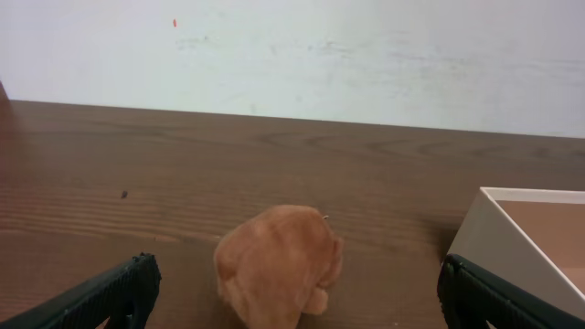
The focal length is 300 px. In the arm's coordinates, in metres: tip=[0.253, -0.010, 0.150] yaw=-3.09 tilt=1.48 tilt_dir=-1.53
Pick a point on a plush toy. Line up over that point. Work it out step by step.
Plush toy: at (277, 257)
Going straight down, the gripper lands: below the picture
Offset right in the picture ≈ -0.003 m
Offset up in the picture ≈ 0.084 m
Picture right, in the arm's axes = (cos(yaw), sin(yaw)) = (cos(-3.09), sin(-3.09)) = (-0.999, -0.052)
Picture up, in the arm's axes = (-sin(yaw), cos(yaw)) = (0.052, -0.999)
Move = offset right × picture right + offset up × picture up = -0.003 × (-0.999, -0.052) + 0.084 × (0.052, -0.999) = (0.007, -0.084) m
Target = tip + move = (0.253, -0.010) + (0.007, -0.084) = (0.260, -0.094) m
Length of the move = √(0.007² + (-0.084)²) = 0.084 m
Lined up before the move (within 0.02 m)? 0.084 ≥ 0.02, so no
